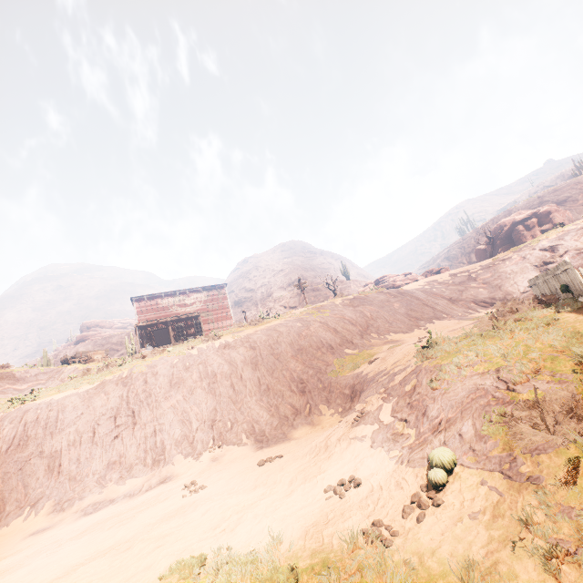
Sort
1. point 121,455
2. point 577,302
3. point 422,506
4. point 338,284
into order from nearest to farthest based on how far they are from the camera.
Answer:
point 422,506, point 577,302, point 121,455, point 338,284

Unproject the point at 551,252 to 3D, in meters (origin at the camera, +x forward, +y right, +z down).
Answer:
(23.75, 21.19, -3.15)

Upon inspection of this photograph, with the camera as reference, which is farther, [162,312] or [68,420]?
[162,312]

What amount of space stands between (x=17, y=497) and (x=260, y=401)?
31.6 feet

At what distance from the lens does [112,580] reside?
482 cm

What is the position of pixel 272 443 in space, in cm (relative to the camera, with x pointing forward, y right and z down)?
(1128, -72, 587)

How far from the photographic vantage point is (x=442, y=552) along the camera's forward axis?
3.15 meters

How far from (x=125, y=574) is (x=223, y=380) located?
394 inches

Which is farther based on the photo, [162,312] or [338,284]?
[338,284]

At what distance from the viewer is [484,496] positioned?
11.6 ft

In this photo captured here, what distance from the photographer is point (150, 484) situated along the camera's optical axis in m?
10.5

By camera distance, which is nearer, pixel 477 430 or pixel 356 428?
pixel 477 430

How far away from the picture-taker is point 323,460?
6.94m

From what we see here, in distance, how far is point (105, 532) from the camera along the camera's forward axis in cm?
724

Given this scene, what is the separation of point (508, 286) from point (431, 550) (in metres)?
27.7

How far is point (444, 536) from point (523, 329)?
4266 millimetres

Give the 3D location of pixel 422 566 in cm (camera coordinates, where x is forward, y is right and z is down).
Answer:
(312, 140, 294)

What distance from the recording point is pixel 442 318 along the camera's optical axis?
19391mm

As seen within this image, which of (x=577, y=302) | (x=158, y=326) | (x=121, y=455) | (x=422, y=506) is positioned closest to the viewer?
(x=422, y=506)

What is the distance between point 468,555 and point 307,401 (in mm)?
10948

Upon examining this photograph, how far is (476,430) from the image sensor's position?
4.48 meters

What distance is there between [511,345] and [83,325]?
80.6 meters

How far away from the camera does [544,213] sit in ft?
109
